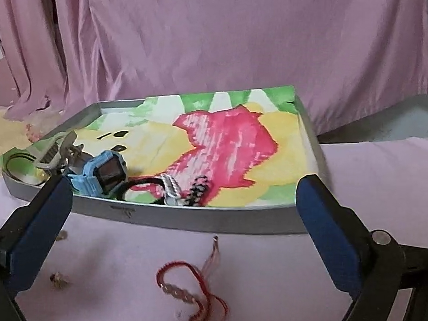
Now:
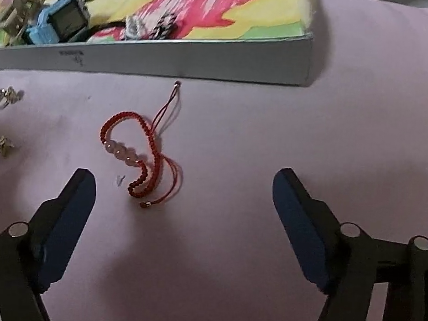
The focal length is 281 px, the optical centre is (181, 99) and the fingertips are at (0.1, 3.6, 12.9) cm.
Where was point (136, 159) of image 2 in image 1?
[192, 298]
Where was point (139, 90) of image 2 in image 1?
[184, 243]
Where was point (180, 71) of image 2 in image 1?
[217, 228]
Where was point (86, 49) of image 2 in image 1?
[137, 208]
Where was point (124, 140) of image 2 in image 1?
[177, 283]
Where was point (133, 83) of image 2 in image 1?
[177, 237]
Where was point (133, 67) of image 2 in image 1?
[177, 224]
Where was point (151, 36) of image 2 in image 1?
[187, 197]
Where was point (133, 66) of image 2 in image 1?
[176, 223]
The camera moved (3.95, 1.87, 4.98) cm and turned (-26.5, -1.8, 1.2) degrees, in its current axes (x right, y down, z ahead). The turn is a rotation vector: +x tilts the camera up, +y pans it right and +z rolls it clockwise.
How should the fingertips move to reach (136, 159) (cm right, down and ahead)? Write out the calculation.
In image 1: (192, 298)
Lens distortion: large, but it mostly cancels out here
Without the rotation = (192, 298) rotated by (26.5, 1.8, -1.2) degrees = (201, 142)
Shift in x = 201 - 136 = 65 px
Pixels from centre = 201 - 181 = 20 px
Depth = (focal length * move right - pixels from centre * move ahead) / shift = (281 * 3.95 - 20 * 4.98) / 65 = (1109.95 - 99.6) / 65 = 1010.35 / 65 = 15.5 cm
Right of the camera = (x - centre x) * depth / focal length = (136 - 181) * 15.5 / 281 = -2.5 cm
Down from the camera = (y - centre y) * depth / focal length = (159 - 99) * 15.5 / 281 = 3.3 cm
From the fingertips = (right, down, depth) - fingertips = (-2.5, 3.3, 15.5) - (0.1, 3.6, 12.9) = (-2.6, -0.3, 2.6) cm
Between the fingers? no
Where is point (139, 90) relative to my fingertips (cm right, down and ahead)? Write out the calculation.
In image 1: (184, 243)
Lens distortion: large, but it mostly cancels out here
Without the rotation = (184, 243) rotated by (26.5, 1.8, -1.2) degrees = (194, 102)
Shift in x = 194 - 139 = 55 px
Pixels from centre = 194 - 181 = 13 px
Depth = (focal length * move right - pixels from centre * move ahead) / shift = (281 * 3.95 - 13 * 4.98) / 55 = (1109.95 - 64.74) / 55 = 1045.21 / 55 = 19.0 cm
Right of the camera = (x - centre x) * depth / focal length = (139 - 181) * 19.0 / 281 = -2.8 cm
Down from the camera = (y - centre y) * depth / focal length = (90 - 99) * 19.0 / 281 = -0.6 cm
From the fingertips = (right, down, depth) - fingertips = (-2.8, -0.6, 19.0) - (0.1, 3.6, 12.9) = (-2.9, -4.2, 6.1) cm
Between the fingers? no
